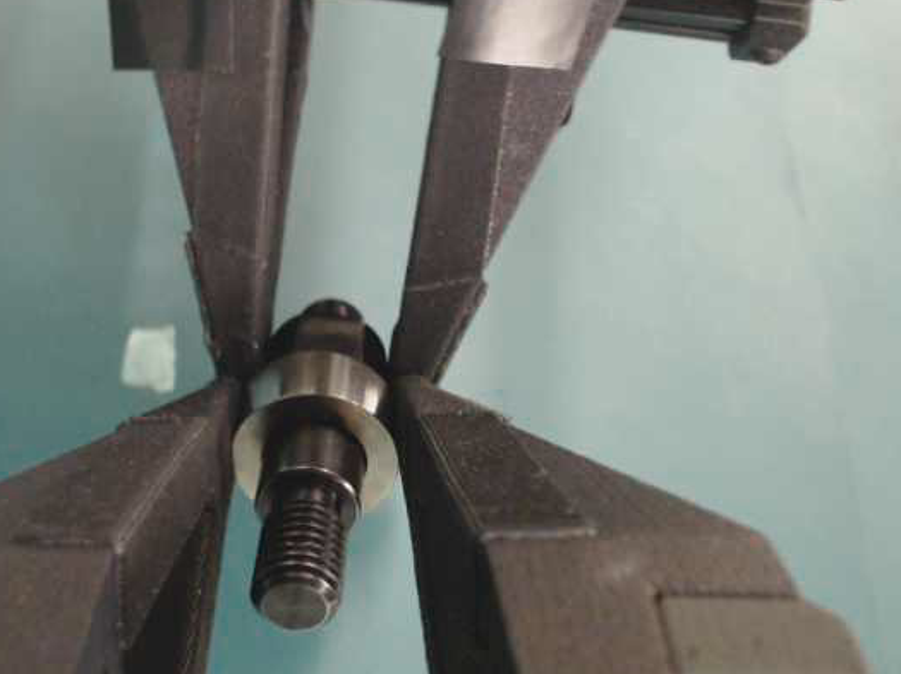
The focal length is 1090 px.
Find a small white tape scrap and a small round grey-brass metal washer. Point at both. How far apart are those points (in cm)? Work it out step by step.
Small white tape scrap: at (150, 345), depth ≈ 24.4 cm
Small round grey-brass metal washer: at (318, 386), depth ≈ 15.6 cm
Offset across the image ≈ 4.0 cm
Depth offset = 24.4 - 15.6 = 8.8 cm
Distance = √(offset across the image² + depth offset²) = √(4.0² + 8.8²) = 9.7 cm
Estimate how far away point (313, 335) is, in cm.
16.6
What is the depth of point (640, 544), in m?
0.083
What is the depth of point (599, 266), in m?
0.290
